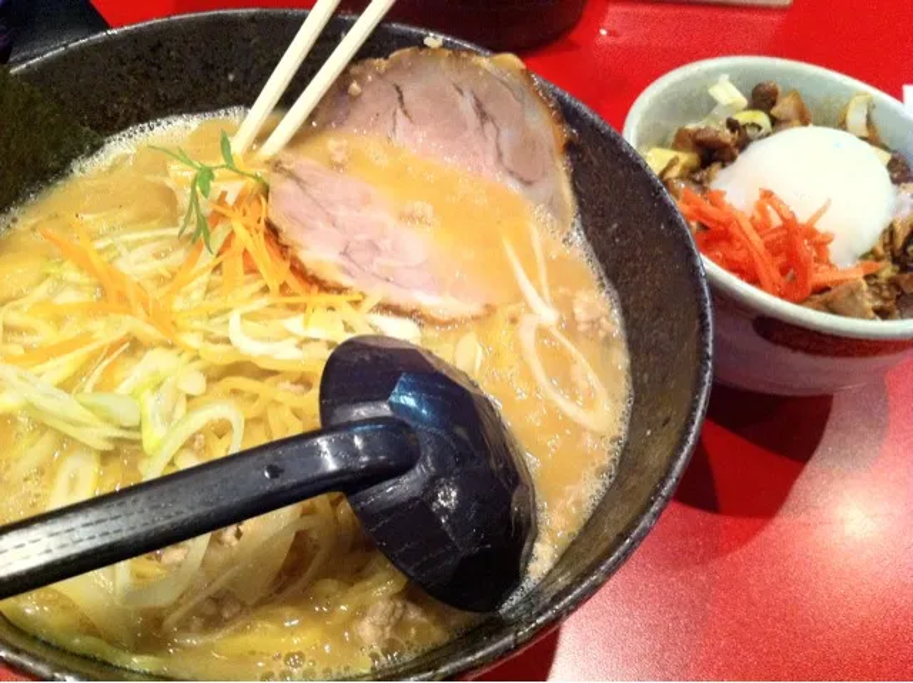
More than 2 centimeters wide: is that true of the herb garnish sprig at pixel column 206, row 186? yes
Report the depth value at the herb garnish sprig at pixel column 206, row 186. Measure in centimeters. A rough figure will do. 39 centimeters
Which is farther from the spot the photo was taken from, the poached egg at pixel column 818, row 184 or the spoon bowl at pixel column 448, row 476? the poached egg
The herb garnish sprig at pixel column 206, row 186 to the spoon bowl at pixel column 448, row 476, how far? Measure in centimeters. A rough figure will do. 13 centimeters
